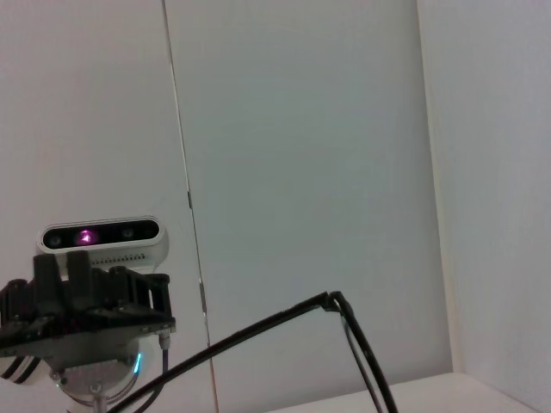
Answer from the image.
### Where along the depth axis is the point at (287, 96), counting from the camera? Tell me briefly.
About 30.1 inches from the camera.

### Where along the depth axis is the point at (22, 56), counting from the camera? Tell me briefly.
About 27.5 inches from the camera.

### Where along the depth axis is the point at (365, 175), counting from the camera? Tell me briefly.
About 31.2 inches from the camera.

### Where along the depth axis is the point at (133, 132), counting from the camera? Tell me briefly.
About 28.7 inches from the camera.

